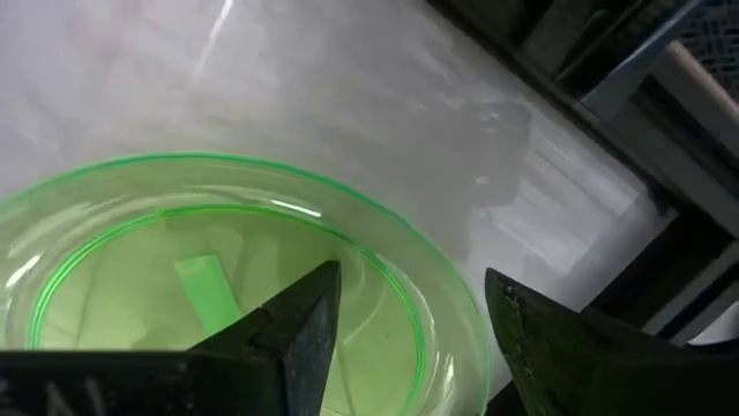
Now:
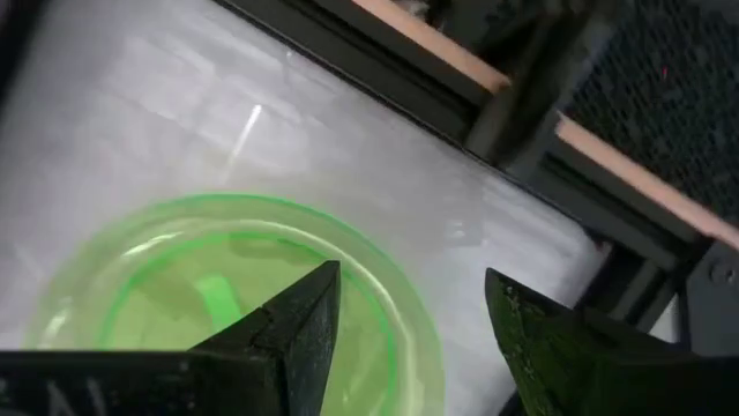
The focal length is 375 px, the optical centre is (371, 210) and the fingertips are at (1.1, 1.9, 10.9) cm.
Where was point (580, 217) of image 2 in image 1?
[653, 171]
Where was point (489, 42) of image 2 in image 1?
out of view
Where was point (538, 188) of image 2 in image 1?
[612, 130]
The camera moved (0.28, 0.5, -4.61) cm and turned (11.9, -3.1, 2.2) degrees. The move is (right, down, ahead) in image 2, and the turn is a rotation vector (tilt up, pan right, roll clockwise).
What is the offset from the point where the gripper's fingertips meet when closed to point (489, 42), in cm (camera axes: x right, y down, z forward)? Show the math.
Match in image 1: out of view, so can't triangulate
Depth ≈ 12.6 cm
Right of the camera = (x - centre x) × depth / focal length = (489 - 371) × 12.6 / 375 = 4.0 cm
Down from the camera = (y - centre y) × depth / focal length = (42 - 210) × 12.6 / 375 = -5.6 cm
From the fingertips = (right, down, depth) - fingertips = (4.0, -5.6, 12.6) - (1.1, 1.9, 10.9) = (2.9, -7.5, 1.7) cm
Would the fingertips close on that exact spot? no
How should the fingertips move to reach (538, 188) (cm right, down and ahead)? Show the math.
Match in image 1: (612, 130)
Lens distortion: small
With the camera's turn undone = (612, 130) rotated by (-11.9, 3.1, -2.2) degrees = (633, 198)
Disparity in x = 633 - 538 = 95 px
Pixels from centre = 633 - 371 = 262 px
Depth = (focal length × move right - pixels from centre × move ahead) / disparity = (375 × 0.28 - 262 × (-4.61)) / 95 = (105 - (-1207.82)) / 95 = 1312.82 / 95 = 13.8 cm
Right of the camera = (x - centre x) × depth / focal length = (538 - 371) × 13.8 / 375 = 6.1 cm
Down from the camera = (y - centre y) × depth / focal length = (188 - 210) × 13.8 / 375 = -0.8 cm
From the fingertips = (right, down, depth) - fingertips = (6.1, -0.8, 13.8) - (1.1, 1.9, 10.9) = (5.0, -2.7, 2.9) cm
Would the fingertips close on that exact spot? no
